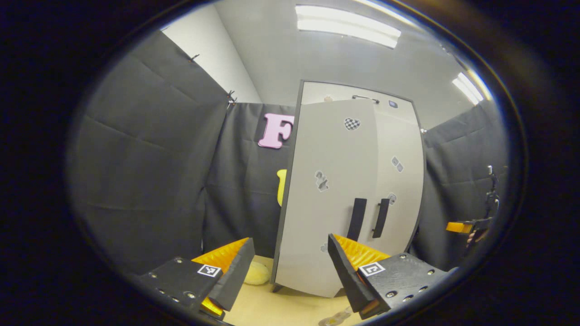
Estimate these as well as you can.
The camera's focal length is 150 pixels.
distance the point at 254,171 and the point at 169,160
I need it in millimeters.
596
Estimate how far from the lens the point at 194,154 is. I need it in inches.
33
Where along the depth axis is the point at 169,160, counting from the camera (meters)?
0.62
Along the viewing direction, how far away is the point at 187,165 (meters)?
0.77
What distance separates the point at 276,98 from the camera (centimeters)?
269
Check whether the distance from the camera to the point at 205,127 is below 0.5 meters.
nope
